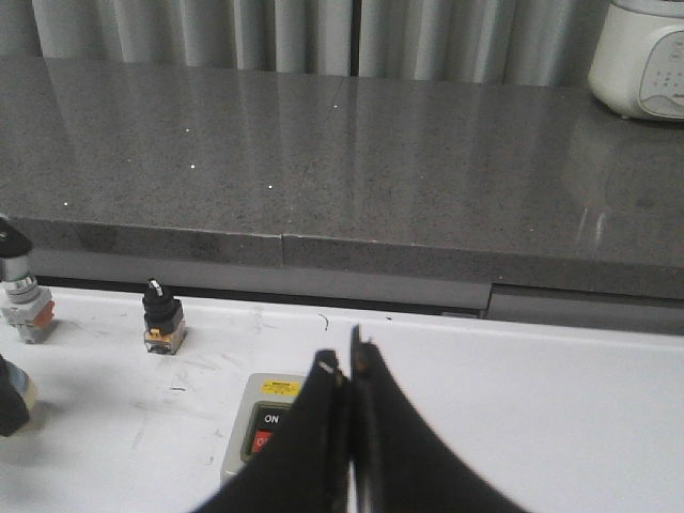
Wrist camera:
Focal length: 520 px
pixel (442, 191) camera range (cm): 63.7
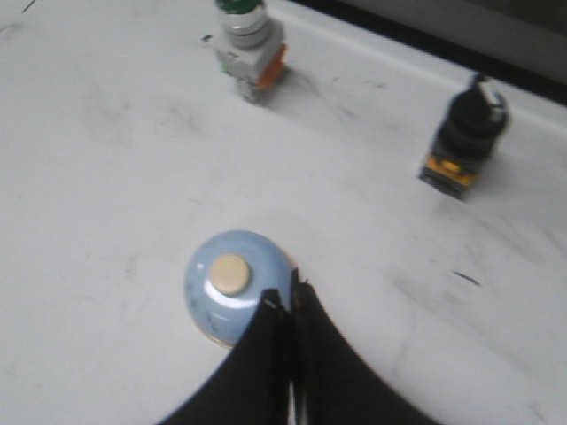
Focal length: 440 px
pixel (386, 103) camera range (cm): 29.2
